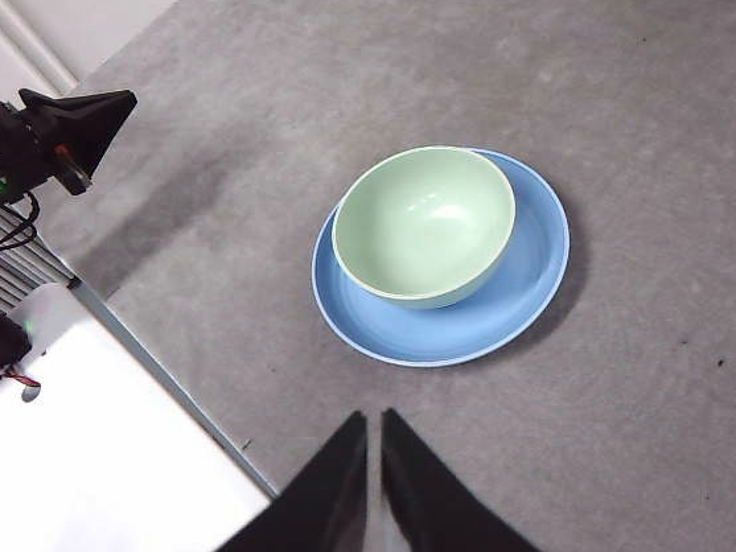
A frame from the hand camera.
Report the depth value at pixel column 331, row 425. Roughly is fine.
approx. 434 millimetres

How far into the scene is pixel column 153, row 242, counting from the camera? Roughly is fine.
approx. 584 millimetres

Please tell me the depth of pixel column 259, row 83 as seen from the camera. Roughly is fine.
approx. 664 millimetres

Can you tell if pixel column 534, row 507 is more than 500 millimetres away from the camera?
no

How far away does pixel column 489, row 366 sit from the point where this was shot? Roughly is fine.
approx. 421 millimetres

